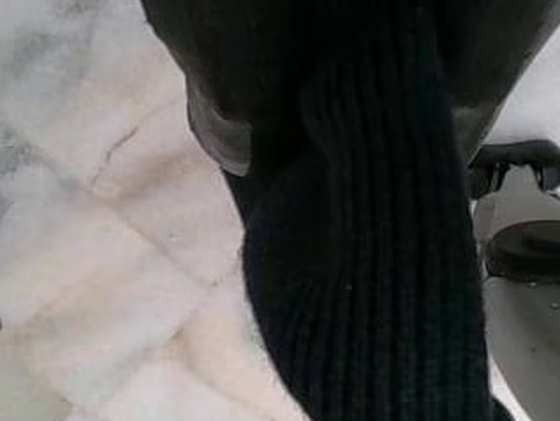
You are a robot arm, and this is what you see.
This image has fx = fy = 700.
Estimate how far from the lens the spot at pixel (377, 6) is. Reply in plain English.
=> Looks like 61 mm.
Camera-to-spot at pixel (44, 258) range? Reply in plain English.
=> 863 mm or so.
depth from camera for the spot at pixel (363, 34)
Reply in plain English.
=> It's 60 mm away.
